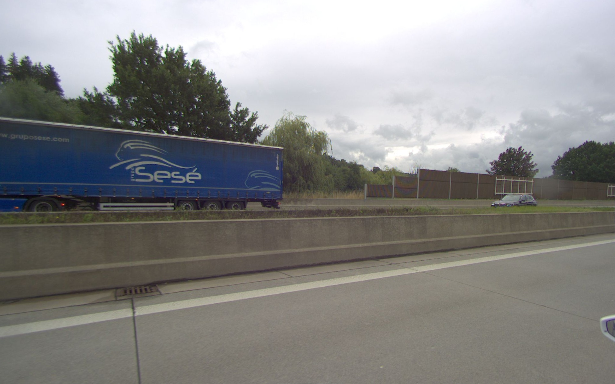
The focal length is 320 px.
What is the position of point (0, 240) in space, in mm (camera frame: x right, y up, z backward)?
(-4203, -604, -4291)

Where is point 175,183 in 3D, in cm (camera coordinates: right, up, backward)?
(-693, 54, -1630)

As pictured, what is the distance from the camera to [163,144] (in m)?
16.0

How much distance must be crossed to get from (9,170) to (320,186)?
29585 mm

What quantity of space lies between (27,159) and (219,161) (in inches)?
318

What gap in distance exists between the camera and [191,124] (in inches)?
1258

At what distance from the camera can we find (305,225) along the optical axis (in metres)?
6.80

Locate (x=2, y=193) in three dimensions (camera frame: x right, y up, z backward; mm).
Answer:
(-10020, 23, -10278)

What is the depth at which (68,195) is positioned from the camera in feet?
46.9

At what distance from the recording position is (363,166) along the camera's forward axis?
196 ft

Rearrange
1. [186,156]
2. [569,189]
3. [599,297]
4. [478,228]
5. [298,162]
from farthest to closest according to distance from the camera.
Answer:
[569,189], [298,162], [186,156], [478,228], [599,297]

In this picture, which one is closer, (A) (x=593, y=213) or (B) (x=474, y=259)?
(B) (x=474, y=259)

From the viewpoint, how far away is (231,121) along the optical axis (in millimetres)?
30010

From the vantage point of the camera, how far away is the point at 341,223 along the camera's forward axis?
7.28 meters

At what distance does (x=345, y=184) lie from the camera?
50.0 m

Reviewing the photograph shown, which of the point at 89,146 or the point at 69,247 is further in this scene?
the point at 89,146

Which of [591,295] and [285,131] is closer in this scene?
[591,295]

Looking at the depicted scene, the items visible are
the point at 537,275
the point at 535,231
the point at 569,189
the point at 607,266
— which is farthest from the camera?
the point at 569,189

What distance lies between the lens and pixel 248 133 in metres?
30.4

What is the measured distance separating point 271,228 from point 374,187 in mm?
28784

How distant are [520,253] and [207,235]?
25.2 ft

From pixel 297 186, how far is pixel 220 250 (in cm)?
1432

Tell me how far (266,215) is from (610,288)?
6237 mm
